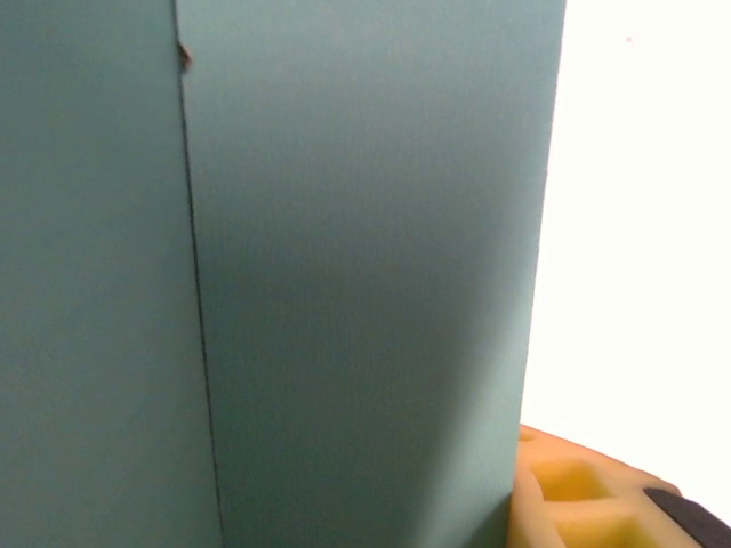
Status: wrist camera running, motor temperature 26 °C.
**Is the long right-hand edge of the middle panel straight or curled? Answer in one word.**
Straight

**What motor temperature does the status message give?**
The motor temperature is 26 °C.

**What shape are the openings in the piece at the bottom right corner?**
They are roughly four-sided with rounded corners.

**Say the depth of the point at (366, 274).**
2.0 inches.

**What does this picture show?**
A close-up of plain grey-green panels with a dark seam between them, against a bright white background, with part of an orange and black gripper at the lower right.

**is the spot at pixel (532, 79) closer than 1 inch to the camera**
No.

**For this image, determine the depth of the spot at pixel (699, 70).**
6.4 inches.

